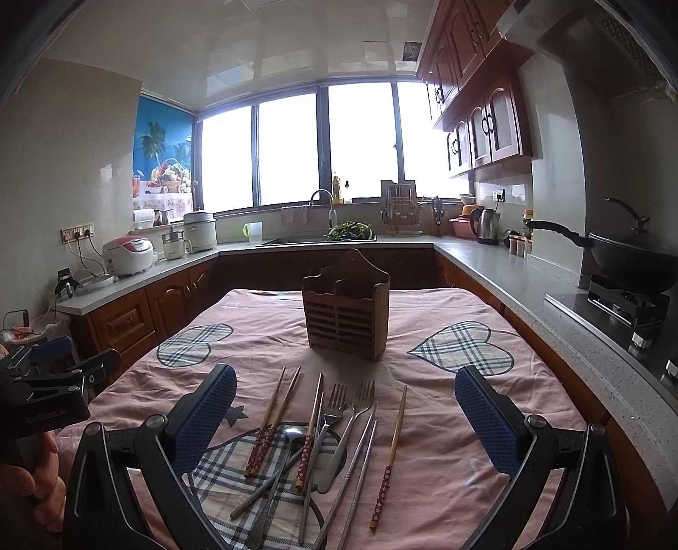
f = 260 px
### How far apart, point to point, are the spot at pixel (424, 378) and the spot at pixel (370, 187), in metres? A rough figure will do. Format: JSON
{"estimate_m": 2.0}

### How much farther than the spot at pixel (310, 417) is the spot at pixel (370, 187) from the camera, in metres? A rough figure will do. Format: JSON
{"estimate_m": 1.8}

### Depth of the spot at pixel (326, 163) from the viewer, in metres? A rough figure will do. Format: JSON
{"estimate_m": 2.1}

### Checking: how far is the spot at pixel (487, 195) from my camera right now, in metres? A rough figure will do. Format: JSON
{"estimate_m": 1.7}

### How distant is the spot at pixel (245, 275) from the spot at pixel (475, 463), in metres? A rough figure will do. Format: JSON
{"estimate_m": 1.7}

### How far away does the spot at pixel (475, 463) sit from the point where this was shot, in metres? A rough figure will do. Format: JSON
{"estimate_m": 0.2}

### Can you measure the spot at pixel (487, 195) to the spot at pixel (310, 417), in metres? A rough figure will do. Format: JSON
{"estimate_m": 2.0}

